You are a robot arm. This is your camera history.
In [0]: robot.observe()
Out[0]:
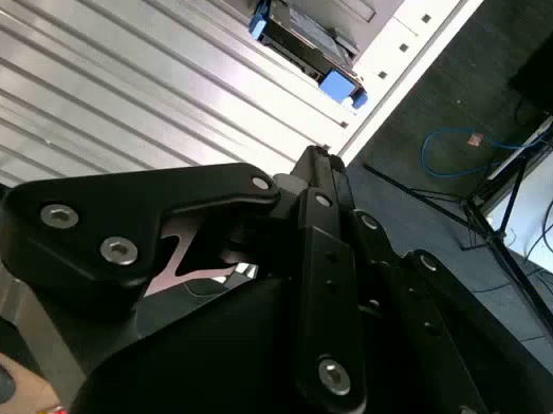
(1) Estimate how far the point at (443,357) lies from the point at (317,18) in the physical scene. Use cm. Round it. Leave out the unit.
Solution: 29
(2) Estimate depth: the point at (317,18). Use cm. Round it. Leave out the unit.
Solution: 31
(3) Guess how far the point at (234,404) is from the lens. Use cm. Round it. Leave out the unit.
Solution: 6
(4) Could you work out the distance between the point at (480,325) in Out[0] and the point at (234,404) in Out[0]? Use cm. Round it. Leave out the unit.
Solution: 7
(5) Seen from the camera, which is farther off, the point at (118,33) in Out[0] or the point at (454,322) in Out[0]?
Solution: point at (118,33) in Out[0]
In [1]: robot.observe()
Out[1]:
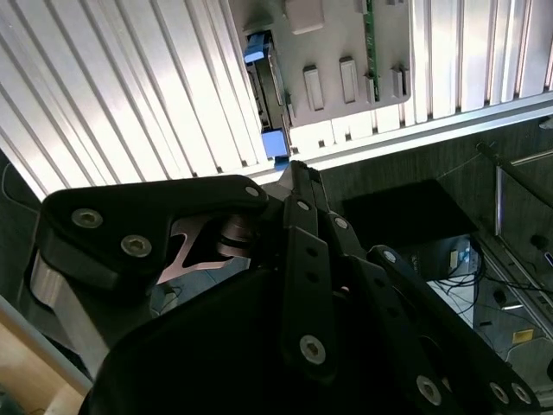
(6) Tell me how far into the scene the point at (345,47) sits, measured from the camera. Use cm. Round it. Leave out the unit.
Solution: 43
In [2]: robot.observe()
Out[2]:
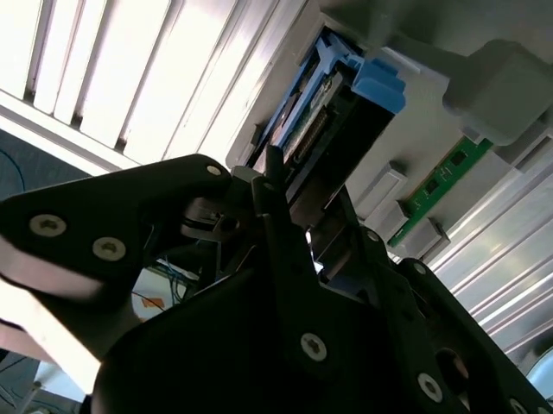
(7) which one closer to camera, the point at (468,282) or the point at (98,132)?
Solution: point at (98,132)
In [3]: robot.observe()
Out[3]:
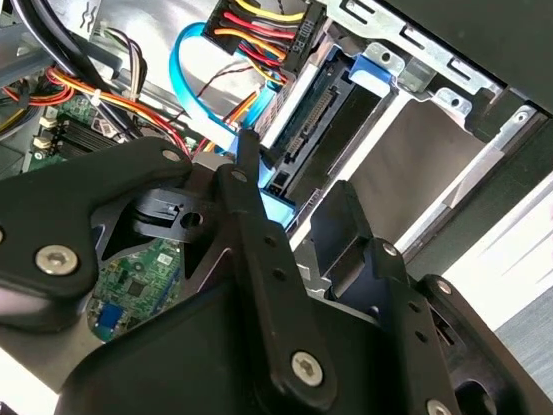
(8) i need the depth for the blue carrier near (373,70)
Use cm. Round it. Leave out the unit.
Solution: 16
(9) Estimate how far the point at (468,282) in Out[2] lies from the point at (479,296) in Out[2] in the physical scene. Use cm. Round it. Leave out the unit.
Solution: 3
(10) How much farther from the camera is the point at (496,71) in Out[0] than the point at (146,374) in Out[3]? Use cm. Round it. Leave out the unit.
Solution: 108
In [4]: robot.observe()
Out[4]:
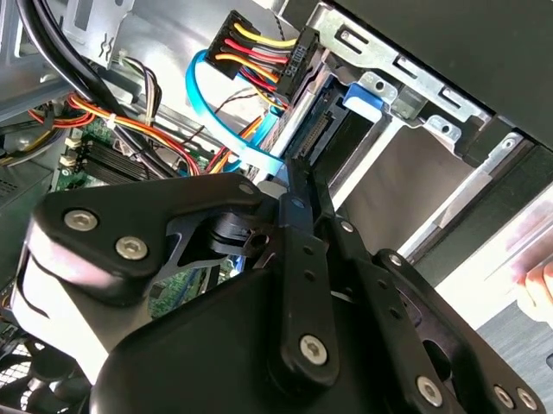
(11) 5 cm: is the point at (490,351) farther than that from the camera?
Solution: yep
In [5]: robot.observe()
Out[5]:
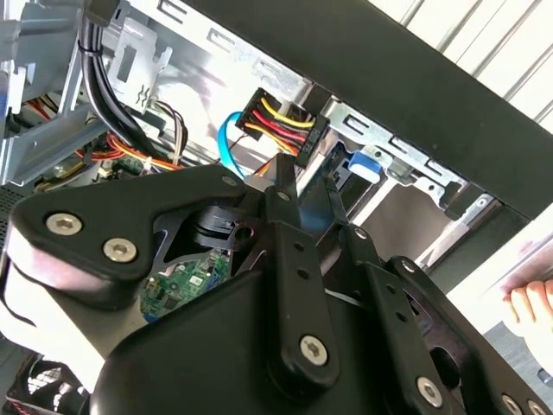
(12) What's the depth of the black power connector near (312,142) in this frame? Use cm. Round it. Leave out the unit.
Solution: 15
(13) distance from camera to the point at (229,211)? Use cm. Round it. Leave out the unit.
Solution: 11
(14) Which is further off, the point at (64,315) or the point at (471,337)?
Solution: point at (471,337)
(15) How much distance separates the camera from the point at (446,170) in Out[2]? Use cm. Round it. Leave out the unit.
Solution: 27
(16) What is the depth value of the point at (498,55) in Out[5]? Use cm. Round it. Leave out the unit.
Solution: 29
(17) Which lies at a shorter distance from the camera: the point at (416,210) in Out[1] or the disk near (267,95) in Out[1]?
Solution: disk near (267,95) in Out[1]
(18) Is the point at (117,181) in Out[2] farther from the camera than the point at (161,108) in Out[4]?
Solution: nope
